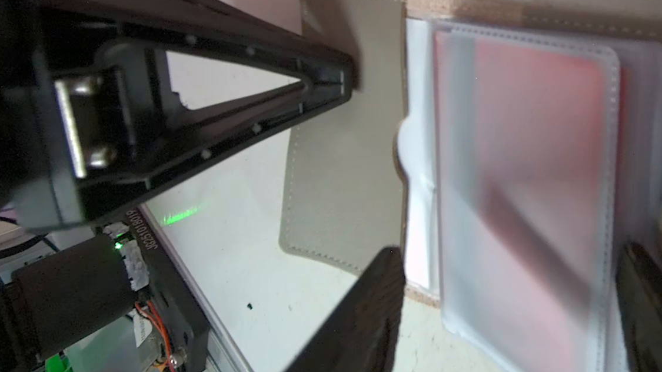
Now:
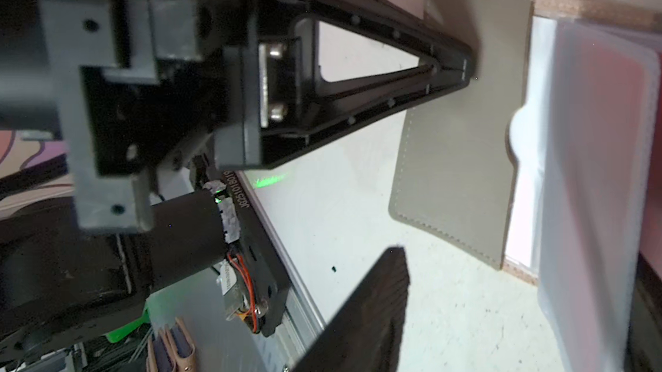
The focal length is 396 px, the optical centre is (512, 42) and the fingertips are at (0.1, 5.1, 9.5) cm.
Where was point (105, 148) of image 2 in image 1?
out of view
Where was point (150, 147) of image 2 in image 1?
out of view
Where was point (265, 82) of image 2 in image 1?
[72, 124]
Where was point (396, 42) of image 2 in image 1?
[253, 60]
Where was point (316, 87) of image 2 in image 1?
[167, 119]
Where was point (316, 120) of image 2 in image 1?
[159, 159]
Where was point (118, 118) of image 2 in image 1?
out of view
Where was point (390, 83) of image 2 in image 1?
[259, 105]
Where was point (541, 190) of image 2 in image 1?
[431, 206]
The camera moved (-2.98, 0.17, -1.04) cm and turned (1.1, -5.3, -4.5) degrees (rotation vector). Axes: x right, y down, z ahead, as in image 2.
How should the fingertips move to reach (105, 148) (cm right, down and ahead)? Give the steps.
Same point in image 1: out of view, so can't triangulate
Depth ≈ 10.2 cm
Right of the camera = (x − centre x) × depth / focal length = (105 − 512) × 10.2 / 396 = -10.5 cm
Down from the camera = (y − centre y) × depth / focal length = (148 − 42) × 10.2 / 396 = 2.7 cm
Offset = (right, down, depth) − fingertips = (-10.5, 2.7, 10.2) − (0.1, 5.1, 9.5) = (-10.6, -2.4, 0.7) cm
Between the fingers? no
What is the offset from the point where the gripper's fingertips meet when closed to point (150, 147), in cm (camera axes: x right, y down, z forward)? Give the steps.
Same point in image 1: out of view, so can't triangulate
Depth ≈ 11.4 cm
Right of the camera ≈ -10.4 cm
Down from the camera ≈ 2.8 cm
Offset = (right, down, depth) − fingertips = (-10.4, 2.8, 11.4) − (0.1, 5.1, 9.5) = (-10.5, -2.3, 1.9) cm
Between the fingers? no
